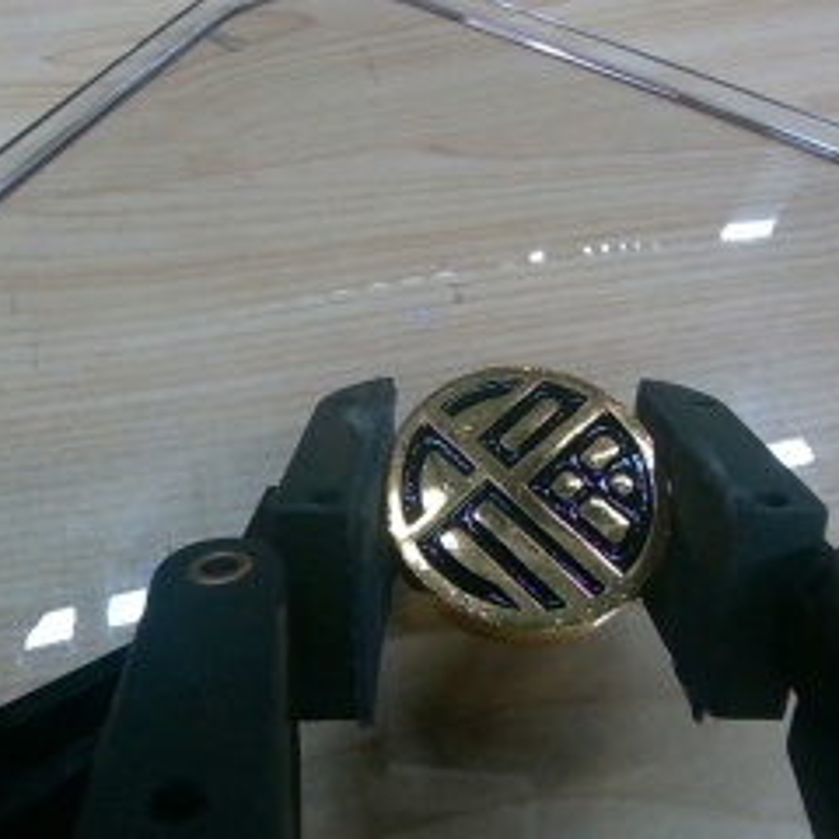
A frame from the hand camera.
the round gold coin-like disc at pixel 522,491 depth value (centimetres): 7.7
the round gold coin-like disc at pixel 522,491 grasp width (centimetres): 2.8
